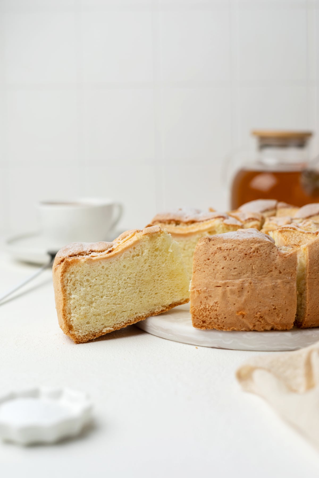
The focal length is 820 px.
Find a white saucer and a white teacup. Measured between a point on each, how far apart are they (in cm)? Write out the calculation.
White saucer: pixel (35, 246), depth ≈ 102.8 cm
White teacup: pixel (78, 220), depth ≈ 102.4 cm
Offset across the image ≈ 6.4 cm
Depth offset = 102.8 - 102.4 = 0.4 cm
Total distance = √(offset across the image² + depth offset²) = √(6.4² + 0.4²) = 6.4 cm
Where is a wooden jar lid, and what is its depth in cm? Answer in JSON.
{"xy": [281, 134], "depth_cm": 104.9}
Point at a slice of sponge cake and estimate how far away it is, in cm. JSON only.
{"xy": [118, 282], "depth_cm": 75.4}
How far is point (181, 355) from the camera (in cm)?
71.9
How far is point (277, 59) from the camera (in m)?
1.249
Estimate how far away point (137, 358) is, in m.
0.715
